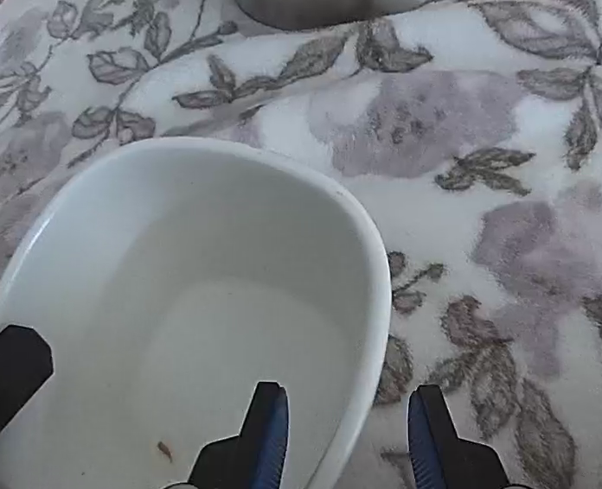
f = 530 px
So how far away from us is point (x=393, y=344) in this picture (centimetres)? 16 centimetres.
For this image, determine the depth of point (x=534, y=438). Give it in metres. 0.14 metres.
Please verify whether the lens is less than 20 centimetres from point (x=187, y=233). Yes.
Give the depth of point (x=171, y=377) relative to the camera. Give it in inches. 7 inches.
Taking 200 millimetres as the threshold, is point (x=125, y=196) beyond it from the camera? No.
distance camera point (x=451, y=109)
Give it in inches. 8 inches.
